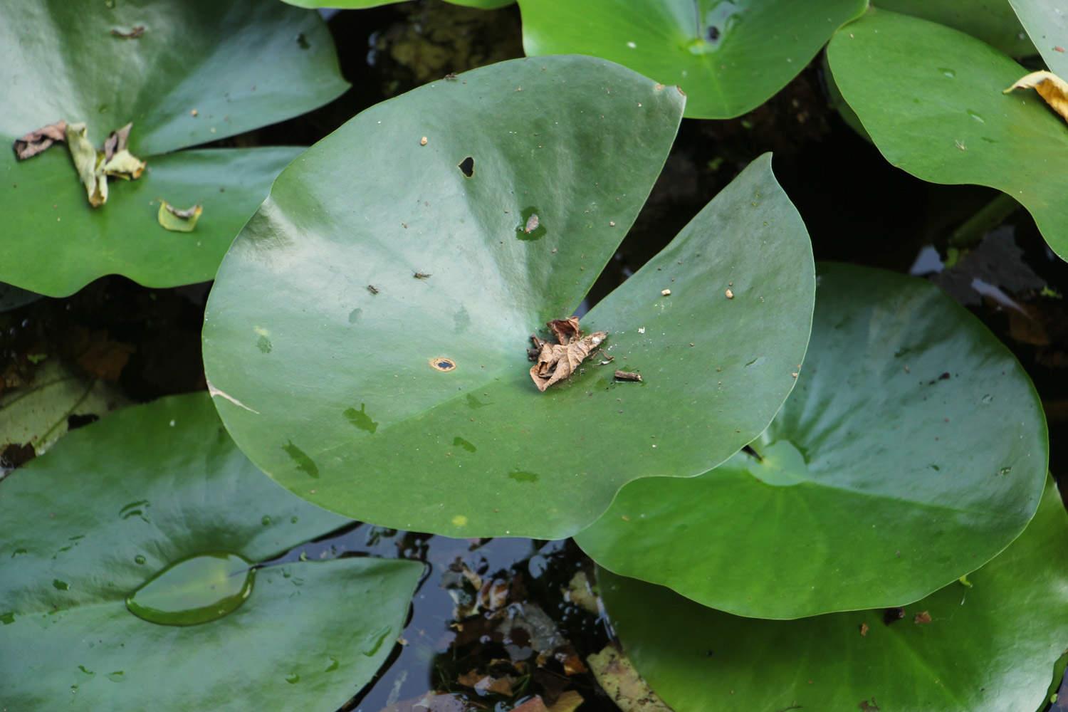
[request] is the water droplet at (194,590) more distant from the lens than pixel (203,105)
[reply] no
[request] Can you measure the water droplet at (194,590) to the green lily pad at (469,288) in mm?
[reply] 139 millimetres
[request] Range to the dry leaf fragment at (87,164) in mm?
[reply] 420 millimetres
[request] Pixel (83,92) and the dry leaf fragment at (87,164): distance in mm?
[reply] 36 millimetres
